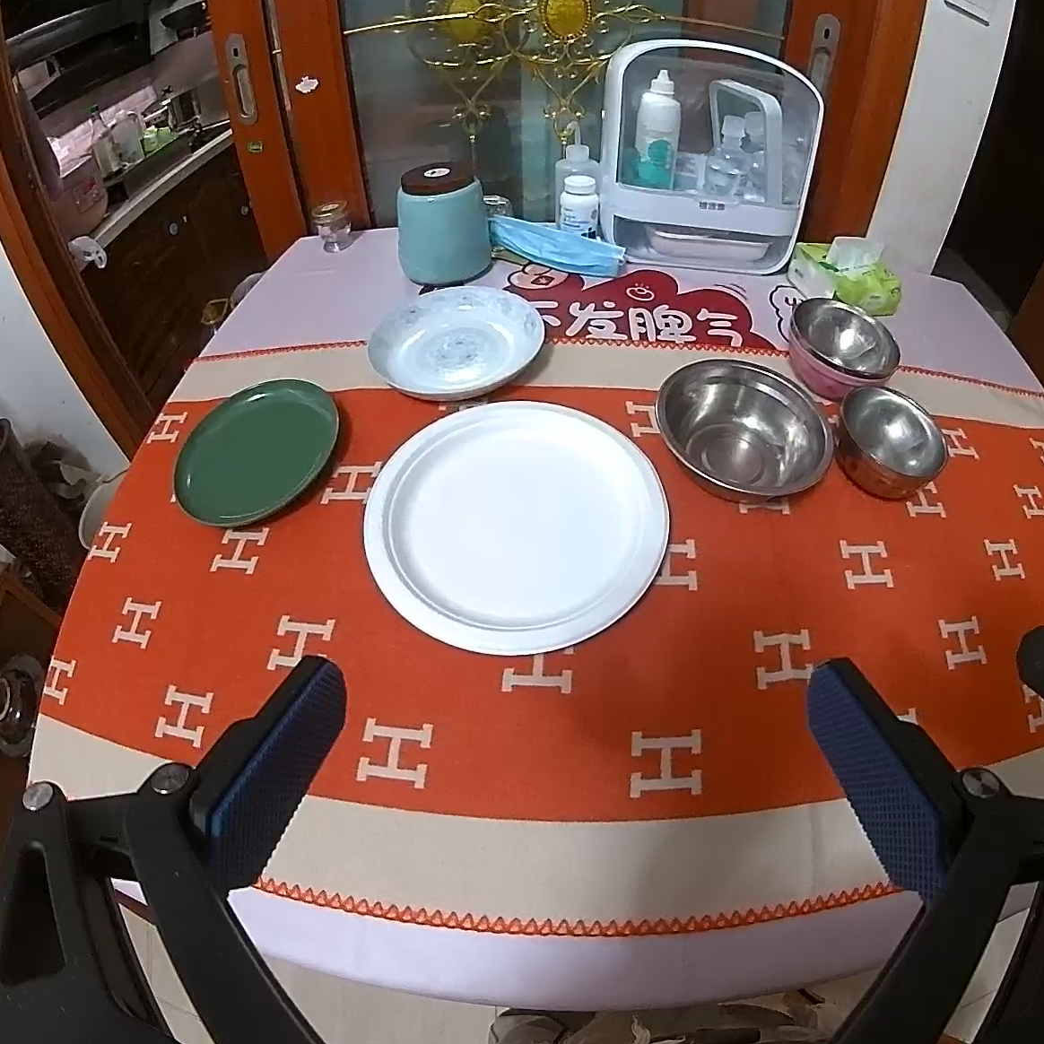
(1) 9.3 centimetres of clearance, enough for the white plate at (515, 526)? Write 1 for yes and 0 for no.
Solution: 0
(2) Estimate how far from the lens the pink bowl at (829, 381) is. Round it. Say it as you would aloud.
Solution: forty-eight centimetres
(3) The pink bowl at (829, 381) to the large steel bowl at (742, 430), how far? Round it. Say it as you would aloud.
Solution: eleven centimetres
